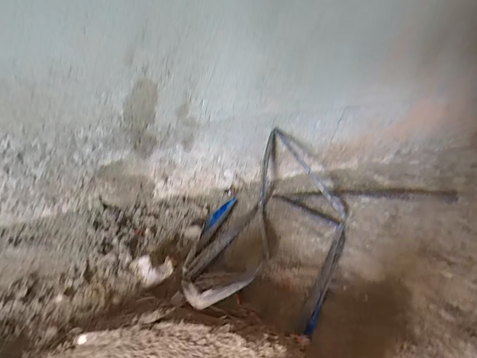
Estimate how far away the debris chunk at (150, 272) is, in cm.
55.0
